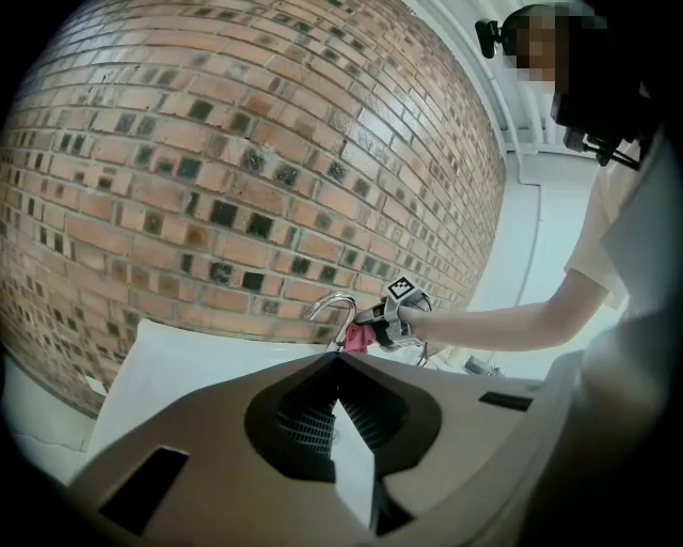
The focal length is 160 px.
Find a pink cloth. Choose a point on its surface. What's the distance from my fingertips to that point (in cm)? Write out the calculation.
Where the fingertips would meet: pixel (349, 343), depth ≈ 11.0 cm
Pink cloth: pixel (359, 334), depth ≈ 40.4 cm
Ahead = object depth - fingertip depth = 40.4 - 11.0 = 29.4 cm
Right of the fingertips ≈ 4.7 cm
Down from the fingertips ≈ 11.8 cm
Total distance = sqrt(ahead^2 + right^2 + down^2) = sqrt(29.4^2 + 4.7^2 + 11.8^2) = 32.0 cm
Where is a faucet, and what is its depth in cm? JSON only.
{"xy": [335, 297], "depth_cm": 35.3}
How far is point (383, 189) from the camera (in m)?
0.42
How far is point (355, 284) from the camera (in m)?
0.48
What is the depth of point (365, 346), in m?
0.39
